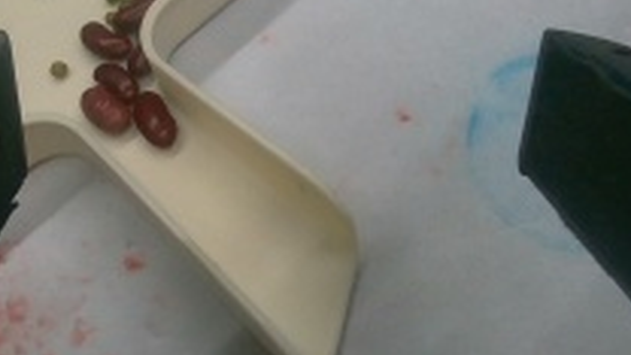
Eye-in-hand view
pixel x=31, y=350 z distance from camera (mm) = 133
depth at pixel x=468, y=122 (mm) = 149
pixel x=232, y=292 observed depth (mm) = 119
